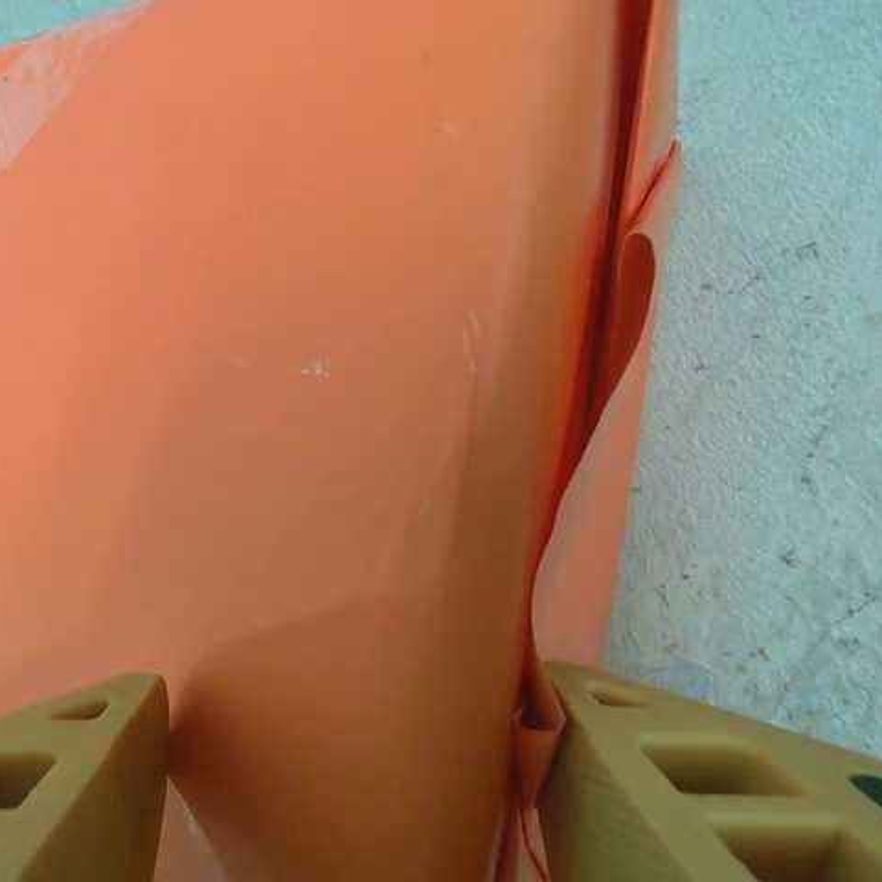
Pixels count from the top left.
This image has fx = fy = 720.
Input: Measure the sideways offset of the orange paper at pixel (204, 335) from the jaws.
Output: 1.9 centimeters left
Input: How far forward until the jaws are level with the orange paper at pixel (204, 335)?
Output: around 2.4 centimeters
Input: How much do I need to move up or down, in my own frame, to center the gripper on the orange paper at pixel (204, 335)?
Output: 4.2 centimeters up
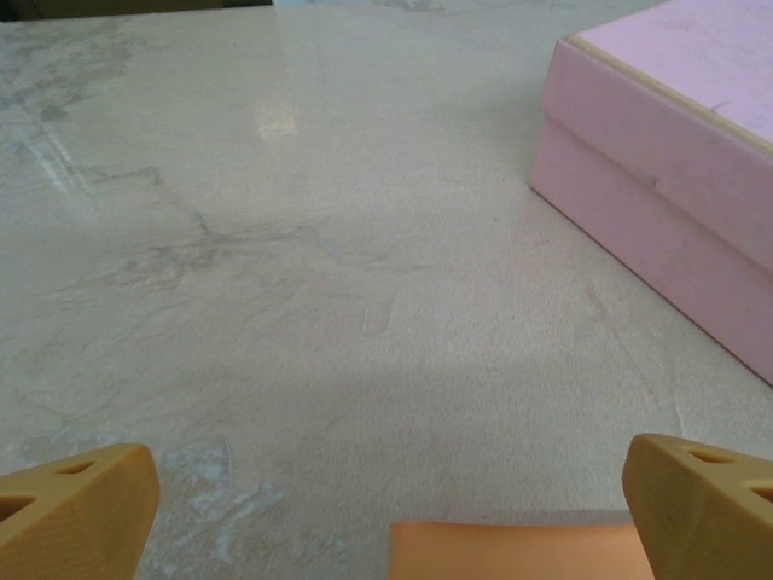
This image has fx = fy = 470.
Input: Measure the sideways offset of the box at pixel (656, 154) from the jaws.
Output: 9.3 centimeters right
Input: How far forward until the jaws are level with the box at pixel (656, 154)?
Output: around 9.6 centimeters
Input: How much do I need to move up or down, in my own frame, to center the gripper on the box at pixel (656, 154)?
Output: 4.3 centimeters up
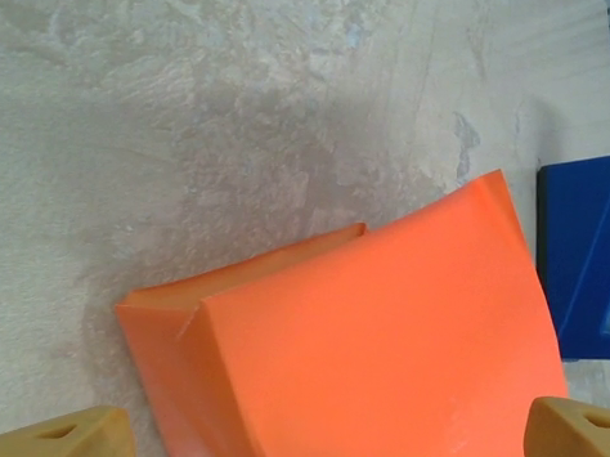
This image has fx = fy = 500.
Input: Measure the sideways offset of the orange paper at pixel (341, 391) from the jaws.
Output: 0.4 centimeters right
Input: How far forward until the jaws are level with the orange paper at pixel (341, 391)?
Output: around 3.0 centimeters
